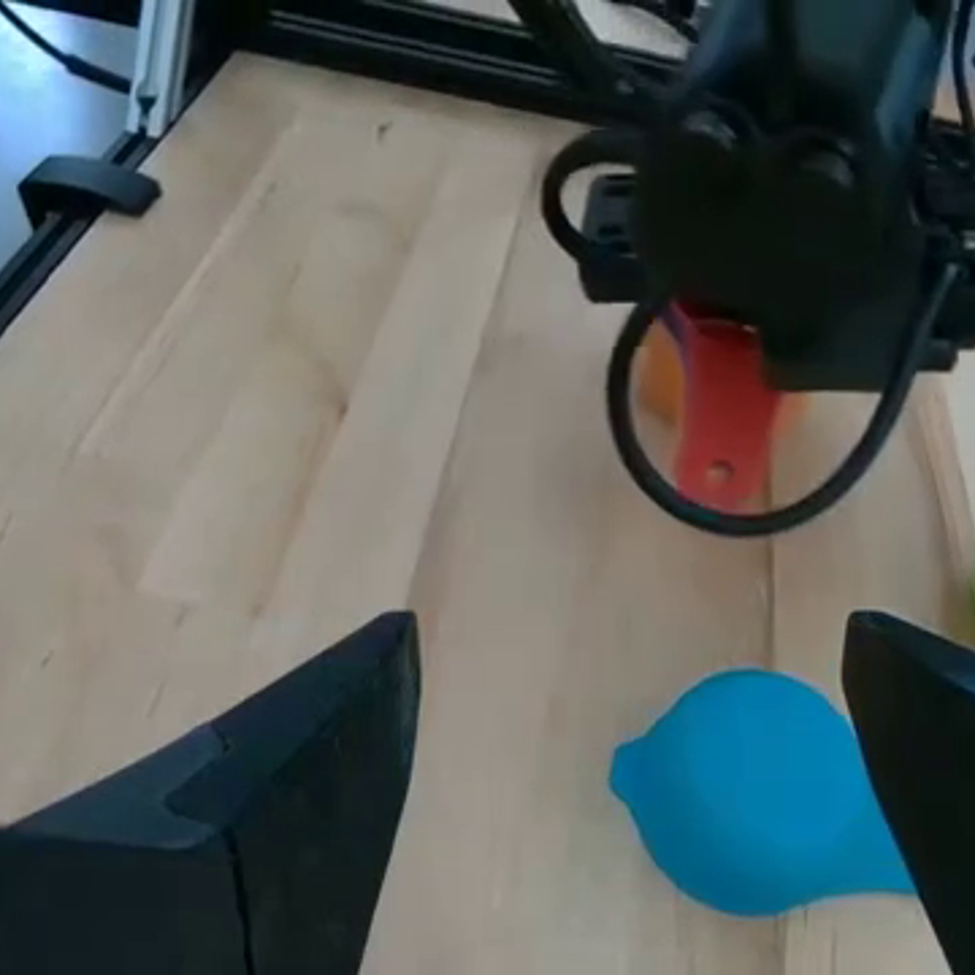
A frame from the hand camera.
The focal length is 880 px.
In the photo, the light blue cup at pixel x=740, y=784 is found to the right of the gripper.
The along-axis distance from the fingertips to the light blue cup at pixel x=740, y=784 works out to 11.7 centimeters.
